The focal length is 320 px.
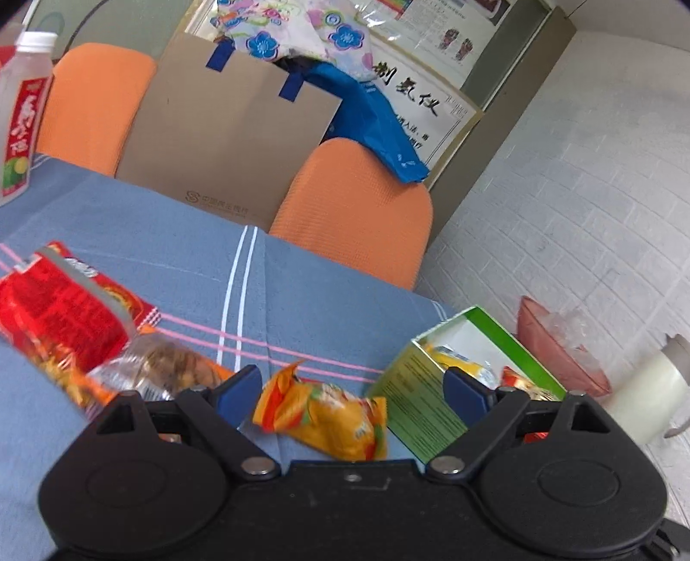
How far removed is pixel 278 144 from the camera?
626mm

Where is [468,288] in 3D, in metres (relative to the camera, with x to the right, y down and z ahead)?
(0.348, -0.027, 0.941)

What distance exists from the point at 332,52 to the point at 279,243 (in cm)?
57.4

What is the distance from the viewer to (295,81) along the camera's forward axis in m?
0.564

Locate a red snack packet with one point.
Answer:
(65, 311)

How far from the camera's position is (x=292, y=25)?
52.1 cm

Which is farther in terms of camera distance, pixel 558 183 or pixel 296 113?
pixel 558 183

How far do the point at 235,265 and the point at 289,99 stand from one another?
0.486 m

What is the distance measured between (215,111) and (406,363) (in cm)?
61.8

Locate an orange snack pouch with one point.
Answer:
(328, 414)

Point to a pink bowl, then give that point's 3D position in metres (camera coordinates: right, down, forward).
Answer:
(552,345), at (0.298, 0.074, 0.413)

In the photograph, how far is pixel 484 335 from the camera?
1.224ft

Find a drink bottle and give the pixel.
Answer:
[22,112]

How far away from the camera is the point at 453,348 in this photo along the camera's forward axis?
1.295 ft

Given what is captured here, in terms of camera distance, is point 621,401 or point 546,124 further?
point 546,124

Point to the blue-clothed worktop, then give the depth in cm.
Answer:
(302,294), 32.0 cm

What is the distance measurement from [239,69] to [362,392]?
0.642m

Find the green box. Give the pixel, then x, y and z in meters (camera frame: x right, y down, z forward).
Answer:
(423, 401), at (0.048, 0.073, 0.211)

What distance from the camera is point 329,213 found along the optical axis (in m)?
0.629

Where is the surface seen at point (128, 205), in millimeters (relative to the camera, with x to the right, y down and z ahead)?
(-234, -95, 263)

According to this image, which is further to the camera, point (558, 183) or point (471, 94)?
point (471, 94)

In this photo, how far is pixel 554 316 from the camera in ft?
1.647

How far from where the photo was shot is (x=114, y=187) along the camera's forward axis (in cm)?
26.9
